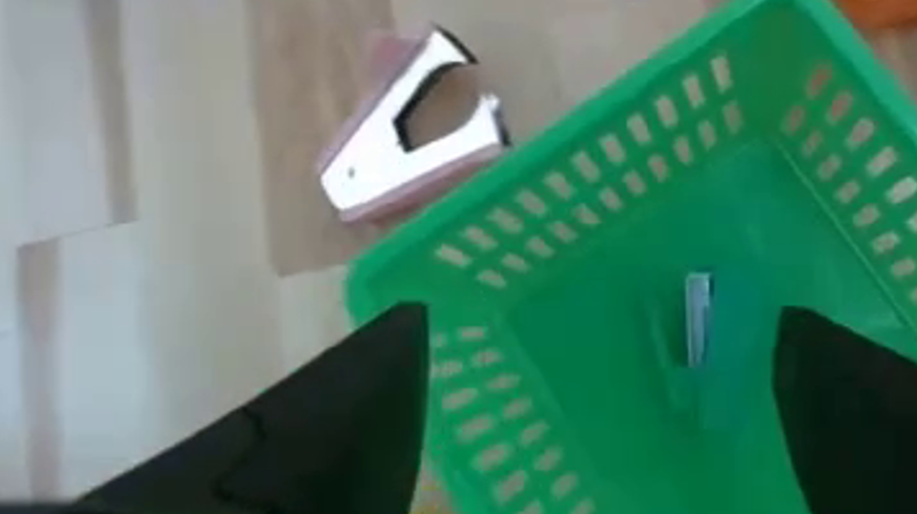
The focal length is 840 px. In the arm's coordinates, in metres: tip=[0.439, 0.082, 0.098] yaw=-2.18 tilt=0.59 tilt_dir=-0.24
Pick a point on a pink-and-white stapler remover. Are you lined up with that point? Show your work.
Pink-and-white stapler remover: at (376, 163)
Where the gripper would land: (666, 348)
Offset right in the image ≈ -0.075 m
Offset up in the image ≈ 0.049 m
Image right, in the arm's axes = (cos(yaw), sin(yaw)) = (cos(-2.18), sin(-2.18)) = (-0.572, -0.820)
Image up, in the arm's axes = (-sin(yaw), cos(yaw)) = (0.820, -0.572)
Move = offset right · image right + offset up · image up = -0.075 · (-0.572, -0.820) + 0.049 · (0.820, -0.572) = (0.083, 0.033) m
Goal = tip + move = (0.439, 0.082) + (0.083, 0.033) = (0.522, 0.115) m
Length of the move = √(0.083² + 0.033²) = 0.089 m
Lined up (within 0.02 m)? 0.089 ≥ 0.02, so no
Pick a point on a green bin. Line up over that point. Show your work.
Green bin: at (730, 322)
Where the gripper would land: (666, 348)
Offset right in the image ≈ 0.015 m
Offset up in the image ≈ 0.006 m
Image right, in the arm's axes = (cos(yaw), sin(yaw)) = (cos(-2.18), sin(-2.18)) = (-0.572, -0.820)
Image up, in the arm's axes = (-sin(yaw), cos(yaw)) = (0.820, -0.572)
Move = offset right · image right + offset up · image up = 0.015 · (-0.572, -0.820) + 0.006 · (0.820, -0.572) = (-0.004, -0.016) m
Goal = tip + move = (0.439, 0.082) + (-0.004, -0.016) = (0.435, 0.066) m
Length of the move = √((-0.004)² + (-0.016)²) = 0.016 m
Already lined up (within 0.02 m)? 0.016 < 0.02, so yes
